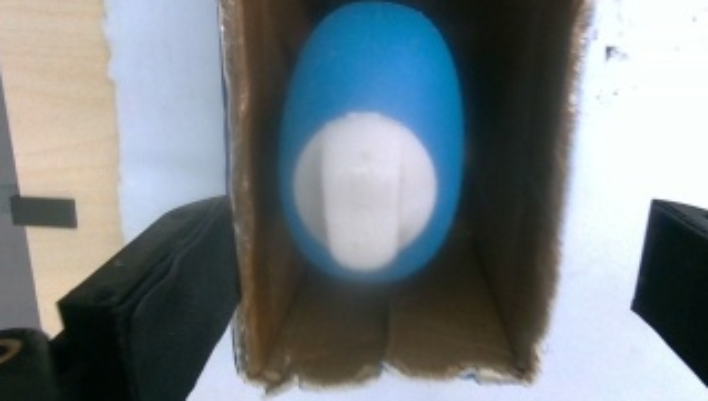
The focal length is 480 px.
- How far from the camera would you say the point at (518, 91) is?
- 16.8 cm
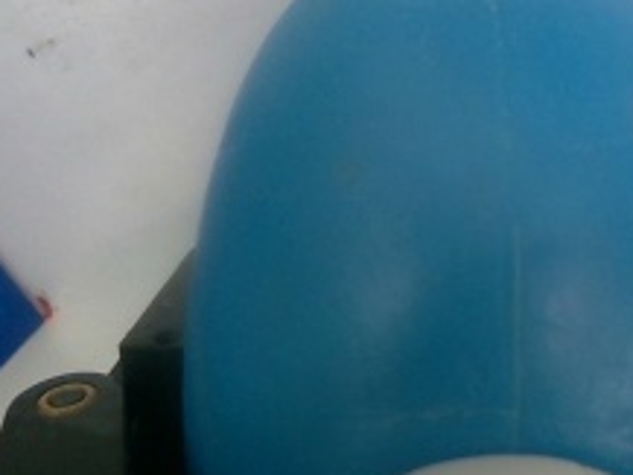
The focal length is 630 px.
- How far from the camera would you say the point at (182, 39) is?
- 20.7 cm
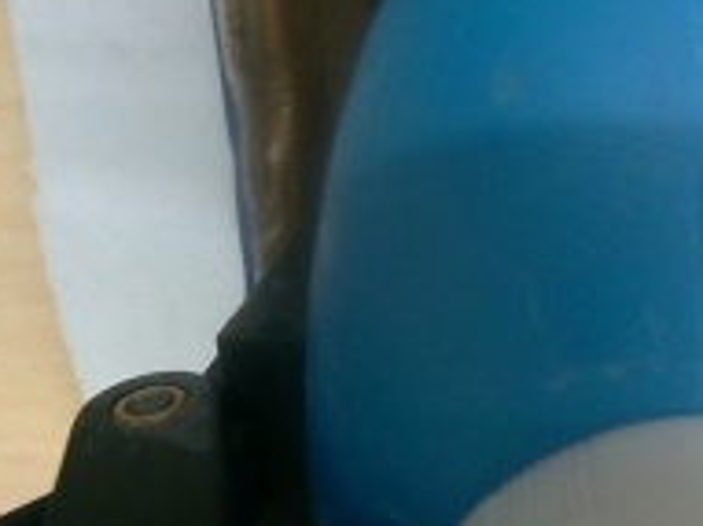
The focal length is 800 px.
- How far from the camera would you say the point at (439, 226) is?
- 6.6 cm
